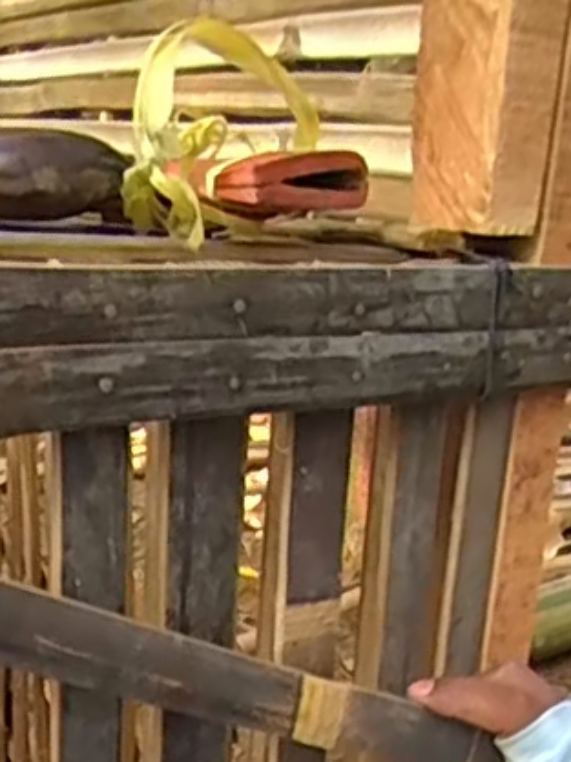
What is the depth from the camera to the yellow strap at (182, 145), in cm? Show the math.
Opposite edges: (125, 215), (286, 68)
True size across the view ≈ 7.8 cm
Apparent size = √((286 − 125)² + (215 − 68)²) = 218 px
Focal length ≈ 1030 px
Depth = focal length × true size ÷ apparent size = 1030 × 7.8 ÷ 218 = 36.9 cm
